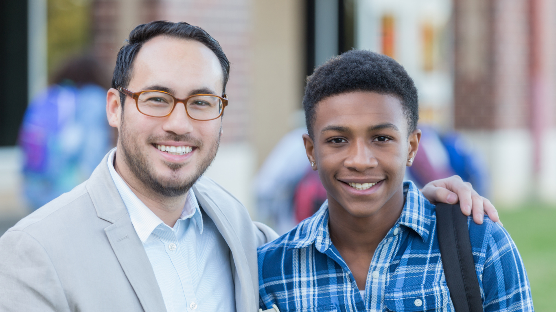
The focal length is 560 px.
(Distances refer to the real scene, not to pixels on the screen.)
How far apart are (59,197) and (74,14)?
23.4ft

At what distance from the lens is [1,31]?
27.6ft

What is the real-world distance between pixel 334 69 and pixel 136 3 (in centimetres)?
513

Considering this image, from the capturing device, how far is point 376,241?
249 cm

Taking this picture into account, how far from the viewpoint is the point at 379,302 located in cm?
231

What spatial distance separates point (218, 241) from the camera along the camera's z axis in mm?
2656

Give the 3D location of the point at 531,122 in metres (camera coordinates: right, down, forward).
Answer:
(5.09, -0.67, 11.17)

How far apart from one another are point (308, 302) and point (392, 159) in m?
0.71

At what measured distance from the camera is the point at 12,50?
8531 millimetres

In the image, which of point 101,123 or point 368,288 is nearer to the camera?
point 368,288

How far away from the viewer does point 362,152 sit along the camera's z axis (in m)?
2.30

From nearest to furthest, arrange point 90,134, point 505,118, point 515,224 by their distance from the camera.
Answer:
1. point 90,134
2. point 515,224
3. point 505,118

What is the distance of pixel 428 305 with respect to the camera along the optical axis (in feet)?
7.37

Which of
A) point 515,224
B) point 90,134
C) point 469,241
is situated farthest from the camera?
point 515,224

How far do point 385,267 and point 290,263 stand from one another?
430mm

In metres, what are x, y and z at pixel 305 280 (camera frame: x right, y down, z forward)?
(0.12, 0.55, 2.46)

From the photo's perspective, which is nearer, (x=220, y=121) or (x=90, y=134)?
(x=220, y=121)

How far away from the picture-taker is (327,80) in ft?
8.00

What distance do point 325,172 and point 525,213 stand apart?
29.9ft

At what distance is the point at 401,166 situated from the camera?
2379mm

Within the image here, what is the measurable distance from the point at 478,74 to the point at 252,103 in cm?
461

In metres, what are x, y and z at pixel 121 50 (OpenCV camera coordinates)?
(-0.73, -0.50, 2.61)

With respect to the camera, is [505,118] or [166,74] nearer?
[166,74]
